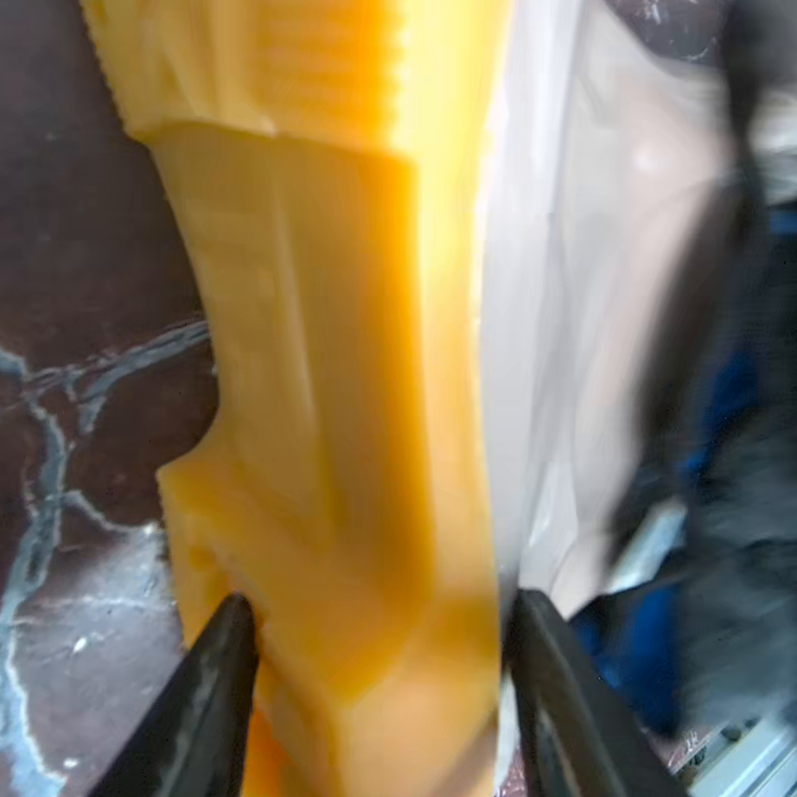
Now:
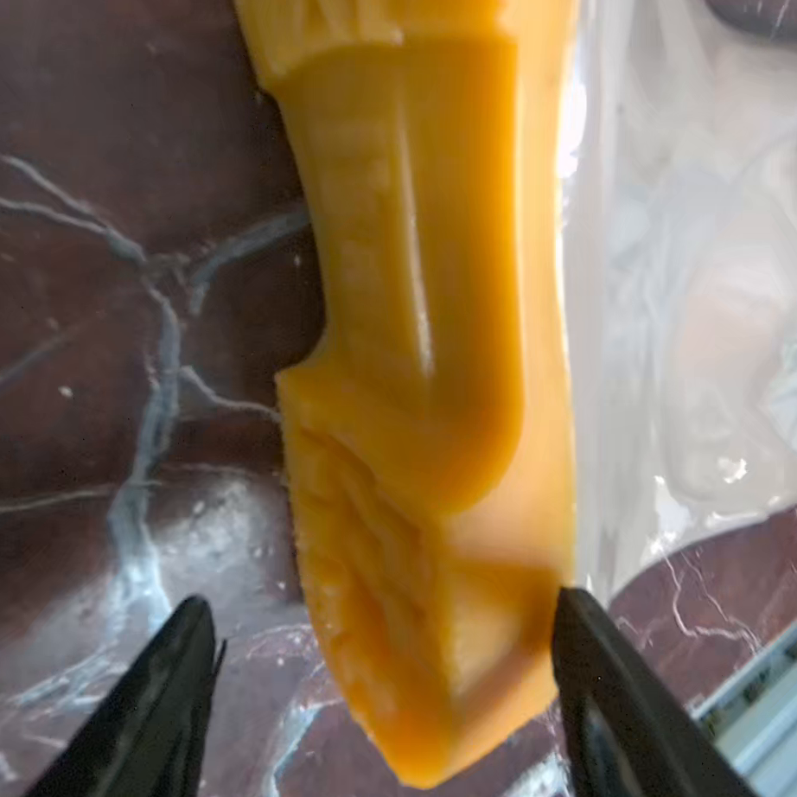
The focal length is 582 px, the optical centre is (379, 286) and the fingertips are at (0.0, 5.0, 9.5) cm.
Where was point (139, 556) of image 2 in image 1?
[4, 703]
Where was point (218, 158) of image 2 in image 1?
[125, 259]
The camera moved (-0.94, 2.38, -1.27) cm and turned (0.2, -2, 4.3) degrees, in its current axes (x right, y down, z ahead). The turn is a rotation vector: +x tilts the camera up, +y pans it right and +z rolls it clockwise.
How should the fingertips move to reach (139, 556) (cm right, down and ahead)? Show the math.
In image 1: (4, 703)
Lens distortion: small
Corrected for the turn = (4, 703) rotated by (-0.2, 2, -4.3) degrees = (63, 723)
Disparity in y = 723 - 556 = 167 px
Pixels from centre = 723 - 286 = 437 px
Depth = (focal length · move down - pixels from centre · move ahead) / disparity = (582 · 2.38 - 437 · (-1.27)) / 167 = (1385.16 - (-554.99)) / 167 = 1940.15 / 167 = 11.6 cm
Right of the camera ≈ -4.8 cm
Down from the camera ≈ 5.0 cm
Offset = (right, down, depth) - fingertips = (-4.8, 5.0, 11.6) - (0.0, 5.0, 9.5) = (-4.8, 0.0, 2.1) cm
If I closed now, would that point be between the fingertips? no
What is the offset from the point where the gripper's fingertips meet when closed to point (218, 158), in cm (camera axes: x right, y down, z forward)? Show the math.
In image 1: (125, 259)
Lens distortion: small
Corrected for the turn = (125, 259) rotated by (-0.2, 2, -4.3) degrees = (148, 279)
Disparity in y = 279 - 158 = 121 px
Pixels from centre = 279 - 286 = -7 px
Depth = (focal length · move down - pixels from centre · move ahead) / disparity = (582 · 2.38 - (-7) · (-1.27)) / 121 = (1385.16 - 8.89) / 121 = 1376.27 / 121 = 11.4 cm
Right of the camera ≈ -3.2 cm
Down from the camera ≈ -2.3 cm
Offset = (right, down, depth) - fingertips = (-3.2, -2.3, 11.4) - (0.0, 5.0, 9.5) = (-3.2, -7.3, 1.9) cm
If I closed now, would that point be between the fingertips? no
